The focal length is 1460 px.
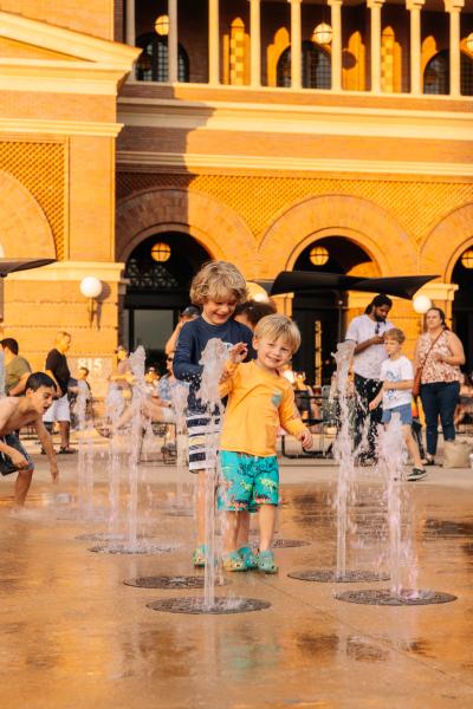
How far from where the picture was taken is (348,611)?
645 centimetres

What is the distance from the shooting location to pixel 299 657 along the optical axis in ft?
17.7

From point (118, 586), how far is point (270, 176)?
2272 cm

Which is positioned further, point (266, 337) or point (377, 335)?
point (377, 335)

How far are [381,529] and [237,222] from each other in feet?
64.2

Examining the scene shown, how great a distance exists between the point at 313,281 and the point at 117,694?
15.5 metres

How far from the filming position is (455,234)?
99.1ft

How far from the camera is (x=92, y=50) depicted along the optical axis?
2644cm

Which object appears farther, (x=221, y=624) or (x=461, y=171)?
(x=461, y=171)

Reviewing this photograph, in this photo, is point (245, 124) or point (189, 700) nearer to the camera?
point (189, 700)

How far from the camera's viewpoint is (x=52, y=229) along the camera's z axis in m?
26.5

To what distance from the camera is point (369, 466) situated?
658 inches

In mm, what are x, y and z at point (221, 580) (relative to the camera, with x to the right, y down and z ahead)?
(-75, 1145, 7406)

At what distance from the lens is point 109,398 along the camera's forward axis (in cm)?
2427

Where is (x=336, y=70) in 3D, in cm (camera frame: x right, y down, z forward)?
(206, -586, 3019)

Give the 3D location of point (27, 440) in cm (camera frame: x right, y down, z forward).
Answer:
(-321, 132, 2252)

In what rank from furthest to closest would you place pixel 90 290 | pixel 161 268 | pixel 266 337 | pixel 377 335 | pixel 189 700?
pixel 161 268 > pixel 90 290 > pixel 377 335 > pixel 266 337 > pixel 189 700

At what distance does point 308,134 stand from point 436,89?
163 inches

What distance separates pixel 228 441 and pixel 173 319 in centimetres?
2379

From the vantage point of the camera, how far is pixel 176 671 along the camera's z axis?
5.15 metres

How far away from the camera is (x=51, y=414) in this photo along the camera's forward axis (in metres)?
19.3

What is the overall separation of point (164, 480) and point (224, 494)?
703 cm

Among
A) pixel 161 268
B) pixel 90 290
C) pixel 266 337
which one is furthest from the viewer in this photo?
pixel 161 268
